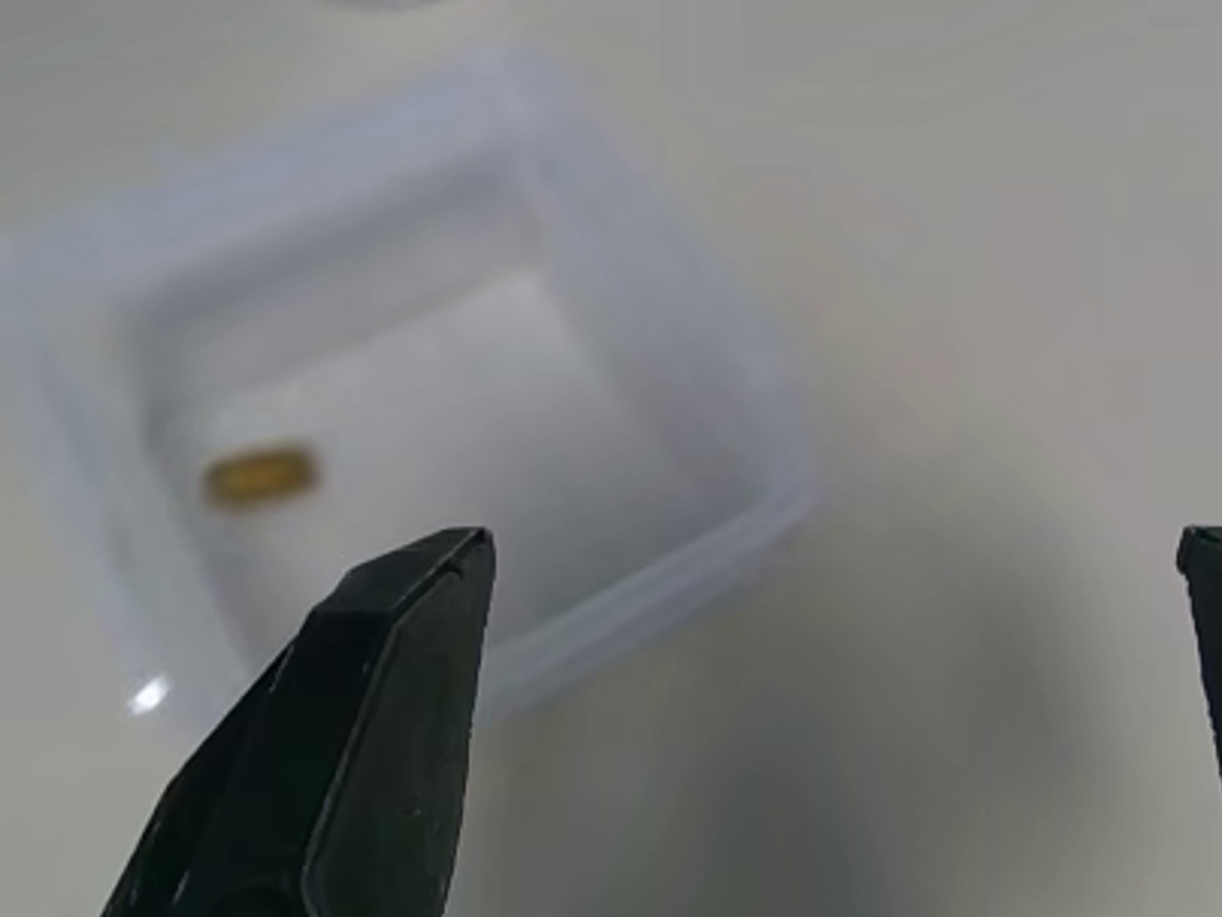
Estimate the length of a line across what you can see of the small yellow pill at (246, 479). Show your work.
Physical span ≈ 2.2 cm
Edge pixels: (205, 489), (317, 464)
Span in pixels = √((317 − 205)² + (489 − 464)²) = 115 px
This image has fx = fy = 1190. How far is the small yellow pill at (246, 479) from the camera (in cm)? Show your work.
Depth = focal length × physical span ÷ span in pixels = 1190 × 2.2 ÷ 115 = 22.8 cm
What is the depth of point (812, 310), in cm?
24.8
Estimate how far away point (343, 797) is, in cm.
8.4
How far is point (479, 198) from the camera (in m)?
0.259
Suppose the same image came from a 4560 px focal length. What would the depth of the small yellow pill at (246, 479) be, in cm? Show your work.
Depth = focal length × physical span ÷ span in pixels = 4560 × 2.2 ÷ 115 = 87.2 cm
